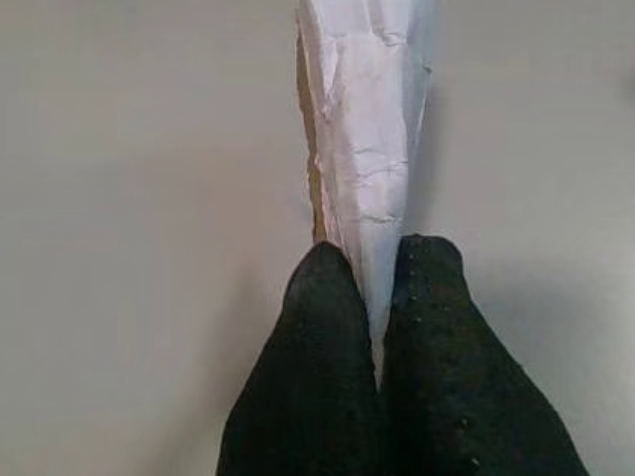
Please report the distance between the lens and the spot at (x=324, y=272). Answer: approximately 3.1 inches
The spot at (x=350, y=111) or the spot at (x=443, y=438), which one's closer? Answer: the spot at (x=443, y=438)
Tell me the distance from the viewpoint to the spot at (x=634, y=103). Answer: approximately 6.1 inches
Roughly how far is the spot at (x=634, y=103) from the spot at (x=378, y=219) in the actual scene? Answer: approximately 4.0 inches
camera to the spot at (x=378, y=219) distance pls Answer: approximately 3.5 inches
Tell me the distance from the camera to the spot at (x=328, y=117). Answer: approximately 3.7 inches
